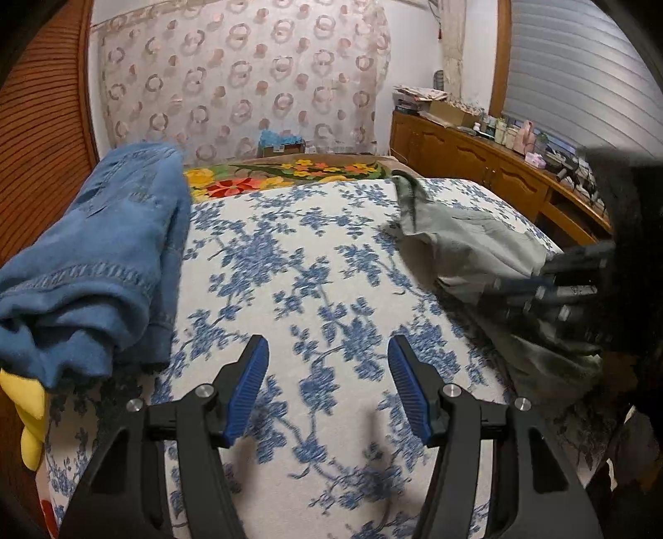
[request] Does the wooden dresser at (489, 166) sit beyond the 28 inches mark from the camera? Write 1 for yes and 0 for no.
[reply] 1
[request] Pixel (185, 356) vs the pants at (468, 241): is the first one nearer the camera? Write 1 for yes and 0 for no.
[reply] 1
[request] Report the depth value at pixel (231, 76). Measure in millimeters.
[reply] 1302
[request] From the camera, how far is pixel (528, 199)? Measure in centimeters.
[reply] 98.7
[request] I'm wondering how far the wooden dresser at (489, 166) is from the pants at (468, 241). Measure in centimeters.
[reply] 140.8
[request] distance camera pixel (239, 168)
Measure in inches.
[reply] 45.1
